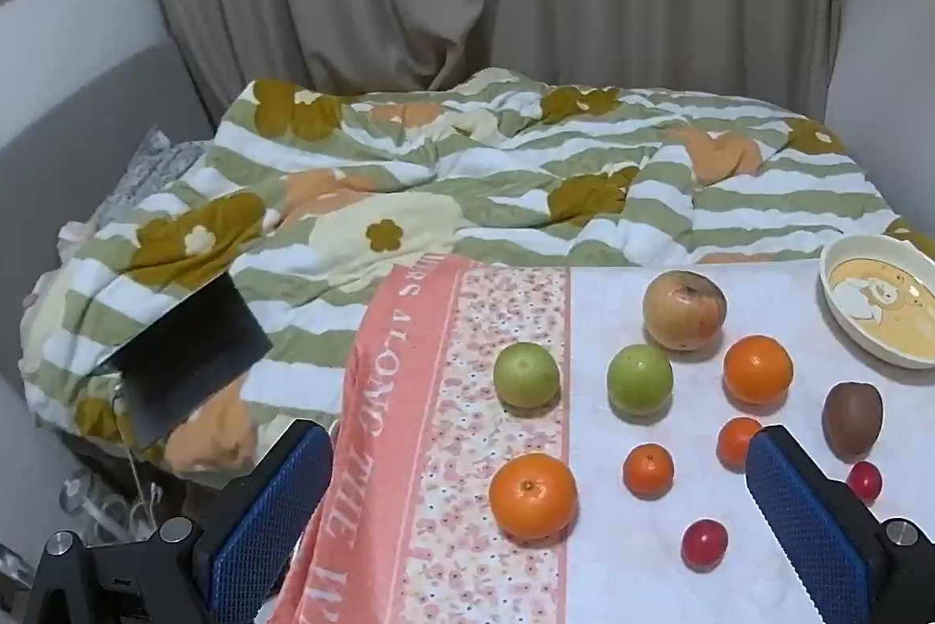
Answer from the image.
Q1. Tapping the kiwi on its right side as the camera sees it: will that move the kiwi away from the small red tomato near (706, 537)?
A1. No.

Q2. Drag the kiwi horizontally toward the nearest side edge of the frame. Which of its sides is at the front, left or right?
A2. Right.

